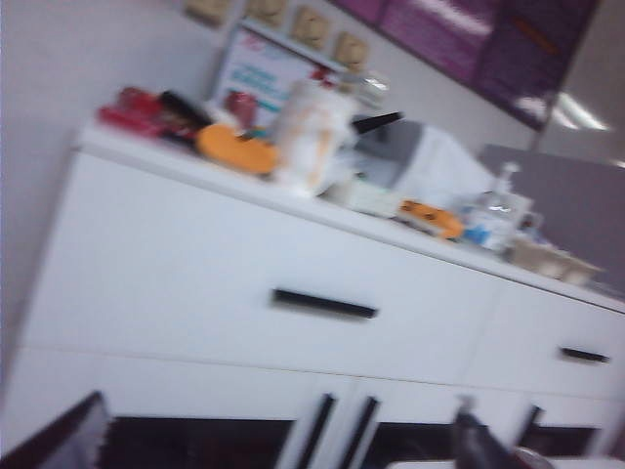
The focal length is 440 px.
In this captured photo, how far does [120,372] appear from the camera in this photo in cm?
45.7

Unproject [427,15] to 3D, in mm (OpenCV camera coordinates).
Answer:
(299, -620, 1253)

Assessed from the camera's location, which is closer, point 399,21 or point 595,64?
point 399,21

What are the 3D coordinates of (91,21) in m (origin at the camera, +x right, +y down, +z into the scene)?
(-0.476, -0.446, 0.924)

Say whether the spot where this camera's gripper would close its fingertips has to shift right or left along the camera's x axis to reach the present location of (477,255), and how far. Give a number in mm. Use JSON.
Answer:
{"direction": "right", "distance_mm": 236}

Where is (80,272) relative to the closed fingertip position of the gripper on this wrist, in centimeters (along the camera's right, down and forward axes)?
(-21.2, -0.4, 31.6)

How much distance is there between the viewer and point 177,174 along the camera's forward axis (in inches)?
16.71

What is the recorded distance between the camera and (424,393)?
26.83 inches

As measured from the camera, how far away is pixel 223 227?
46.0cm

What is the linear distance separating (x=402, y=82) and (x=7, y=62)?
96.5cm

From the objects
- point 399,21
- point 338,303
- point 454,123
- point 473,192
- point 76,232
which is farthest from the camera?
point 454,123

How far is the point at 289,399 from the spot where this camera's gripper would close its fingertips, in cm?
50.3

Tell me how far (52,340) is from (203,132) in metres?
0.262

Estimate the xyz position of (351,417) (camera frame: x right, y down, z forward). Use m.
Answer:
(0.043, 0.256, 0.627)

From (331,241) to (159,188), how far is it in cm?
20.2

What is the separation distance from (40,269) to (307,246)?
26.1cm

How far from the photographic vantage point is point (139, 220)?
0.421 m

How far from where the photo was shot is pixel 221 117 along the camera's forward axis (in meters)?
0.631

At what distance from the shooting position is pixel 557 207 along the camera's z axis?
124.7cm

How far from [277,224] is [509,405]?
0.583 meters

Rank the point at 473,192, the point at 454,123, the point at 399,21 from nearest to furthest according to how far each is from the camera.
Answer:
the point at 473,192
the point at 399,21
the point at 454,123

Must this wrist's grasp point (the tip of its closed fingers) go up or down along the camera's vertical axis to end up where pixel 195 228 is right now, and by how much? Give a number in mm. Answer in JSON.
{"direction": "up", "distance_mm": 46}

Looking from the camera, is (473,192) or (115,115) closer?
(115,115)

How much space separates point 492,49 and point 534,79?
0.220 metres

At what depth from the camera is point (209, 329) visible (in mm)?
487

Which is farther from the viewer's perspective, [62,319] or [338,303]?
[338,303]

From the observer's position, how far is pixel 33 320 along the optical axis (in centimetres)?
40.5
